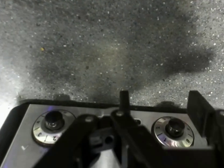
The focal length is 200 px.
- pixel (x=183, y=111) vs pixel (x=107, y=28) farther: pixel (x=183, y=111)
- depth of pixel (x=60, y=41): 8 inches
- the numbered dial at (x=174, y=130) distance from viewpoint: 9 inches
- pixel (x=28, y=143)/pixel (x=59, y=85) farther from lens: pixel (x=59, y=85)
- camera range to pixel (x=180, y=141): 9 inches
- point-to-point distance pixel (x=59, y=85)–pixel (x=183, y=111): 7 inches
